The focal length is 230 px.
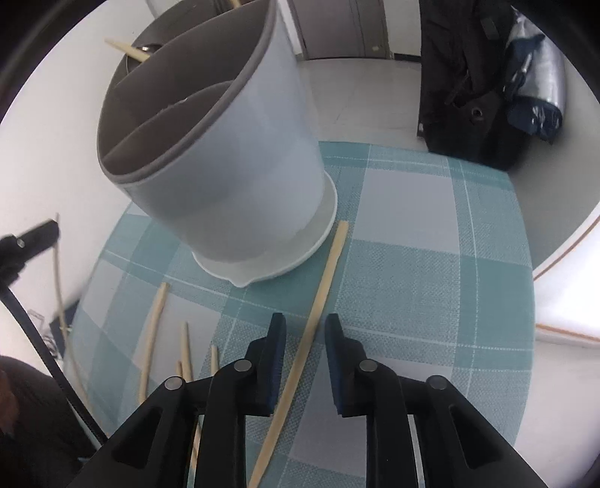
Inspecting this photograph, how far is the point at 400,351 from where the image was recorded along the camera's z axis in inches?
4.35

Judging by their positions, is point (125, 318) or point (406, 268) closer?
point (406, 268)

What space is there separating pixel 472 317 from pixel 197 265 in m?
0.190

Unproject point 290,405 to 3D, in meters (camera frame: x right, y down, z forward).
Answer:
(-0.009, 0.077, 0.107)

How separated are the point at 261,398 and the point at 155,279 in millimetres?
151

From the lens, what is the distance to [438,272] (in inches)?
4.95

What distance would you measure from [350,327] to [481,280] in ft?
0.300

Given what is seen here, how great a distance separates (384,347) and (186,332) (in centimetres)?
12.5

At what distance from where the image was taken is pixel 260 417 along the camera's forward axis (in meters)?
0.105

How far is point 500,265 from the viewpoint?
11.7 cm

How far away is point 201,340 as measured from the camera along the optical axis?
5.21 inches

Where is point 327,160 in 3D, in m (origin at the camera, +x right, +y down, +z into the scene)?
(0.018, -0.086, 0.185)

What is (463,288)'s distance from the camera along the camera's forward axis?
118 mm

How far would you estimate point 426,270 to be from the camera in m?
0.128

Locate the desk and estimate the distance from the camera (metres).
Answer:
(413, 263), 0.132 metres

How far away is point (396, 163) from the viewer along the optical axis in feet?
0.563

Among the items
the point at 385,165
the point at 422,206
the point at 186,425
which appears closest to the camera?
the point at 186,425

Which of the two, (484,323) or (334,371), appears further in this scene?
(484,323)

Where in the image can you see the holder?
[240,180]
